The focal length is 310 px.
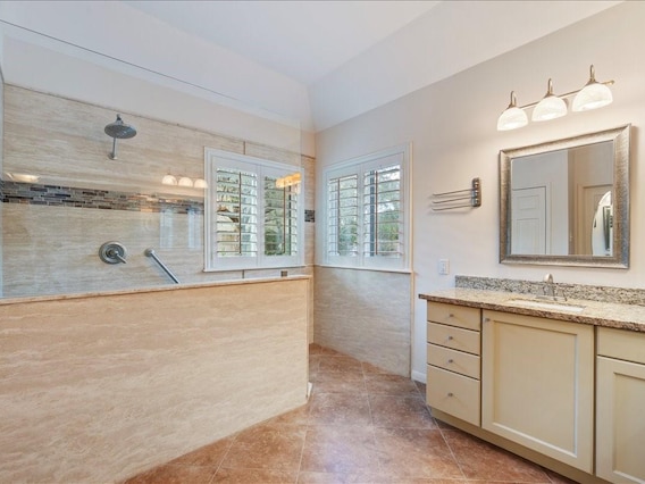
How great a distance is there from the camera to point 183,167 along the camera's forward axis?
2.77m

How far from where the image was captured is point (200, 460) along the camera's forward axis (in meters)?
1.77

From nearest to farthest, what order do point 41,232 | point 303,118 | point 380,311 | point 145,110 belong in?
point 41,232, point 145,110, point 380,311, point 303,118

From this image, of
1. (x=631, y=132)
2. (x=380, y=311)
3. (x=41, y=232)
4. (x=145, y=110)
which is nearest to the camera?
(x=631, y=132)

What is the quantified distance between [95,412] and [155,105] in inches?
92.0

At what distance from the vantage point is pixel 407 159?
9.36 ft

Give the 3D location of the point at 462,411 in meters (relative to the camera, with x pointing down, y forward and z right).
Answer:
(1.08, 1.97, 0.89)

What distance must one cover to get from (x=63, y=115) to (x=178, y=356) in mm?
1937

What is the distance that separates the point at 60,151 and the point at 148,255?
0.93m

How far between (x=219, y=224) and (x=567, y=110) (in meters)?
2.76

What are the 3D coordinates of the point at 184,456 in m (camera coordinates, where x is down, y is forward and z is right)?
(1.25, 1.80, -0.81)

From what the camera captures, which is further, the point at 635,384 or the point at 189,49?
the point at 189,49

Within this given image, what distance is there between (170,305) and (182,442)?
2.67ft

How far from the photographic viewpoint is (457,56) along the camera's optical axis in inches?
94.9

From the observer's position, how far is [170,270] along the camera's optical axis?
2574 mm

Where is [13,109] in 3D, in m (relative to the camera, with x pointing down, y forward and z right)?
(-0.87, 2.03, -2.03)

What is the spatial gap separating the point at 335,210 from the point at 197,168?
4.98 ft

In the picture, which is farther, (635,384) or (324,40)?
(324,40)

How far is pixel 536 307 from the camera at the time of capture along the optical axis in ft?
5.64

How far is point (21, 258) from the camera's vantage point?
1.99 m

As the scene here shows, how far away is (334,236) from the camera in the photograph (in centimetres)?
358

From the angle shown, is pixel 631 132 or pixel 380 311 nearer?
pixel 631 132

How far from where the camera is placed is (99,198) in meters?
2.37
